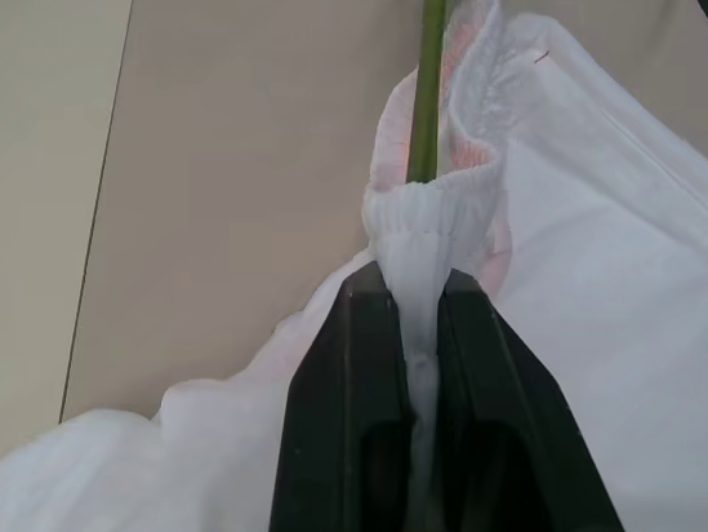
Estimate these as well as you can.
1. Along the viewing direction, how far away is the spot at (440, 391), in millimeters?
71
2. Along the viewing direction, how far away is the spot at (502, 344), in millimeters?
68
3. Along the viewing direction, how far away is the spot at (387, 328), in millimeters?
68
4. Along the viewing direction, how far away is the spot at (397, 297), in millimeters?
74
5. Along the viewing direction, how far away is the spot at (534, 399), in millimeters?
63
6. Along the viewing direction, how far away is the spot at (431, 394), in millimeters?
71
